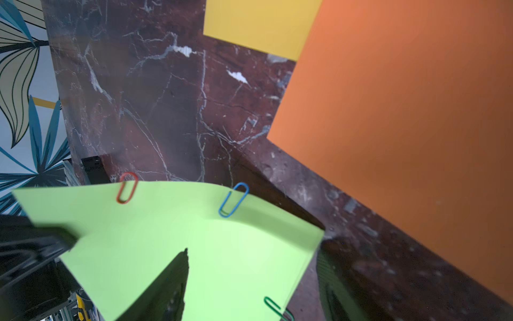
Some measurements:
What is the vector from the point where the gripper's fingertips close together to the green paperclip? Camera axes: x right, y down, z forward. Unit: cm. (0.9, 3.8, 2.6)
